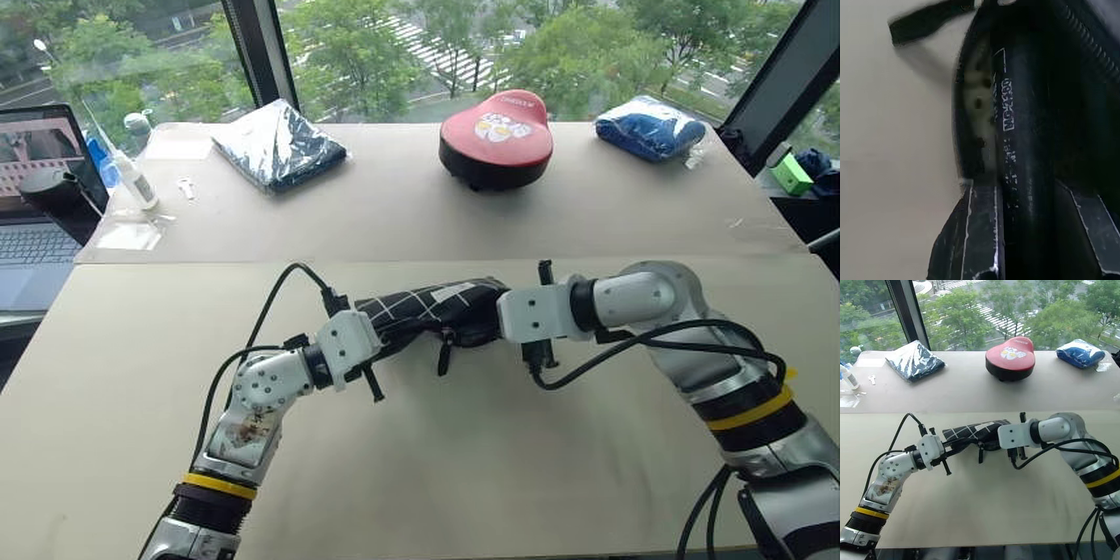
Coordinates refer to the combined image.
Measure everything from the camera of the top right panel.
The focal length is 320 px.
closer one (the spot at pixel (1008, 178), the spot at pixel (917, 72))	spot at pixel (1008, 178)
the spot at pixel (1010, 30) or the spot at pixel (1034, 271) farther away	spot at pixel (1010, 30)
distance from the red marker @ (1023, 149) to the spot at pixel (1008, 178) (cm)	0.9
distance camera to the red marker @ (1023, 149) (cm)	9.0
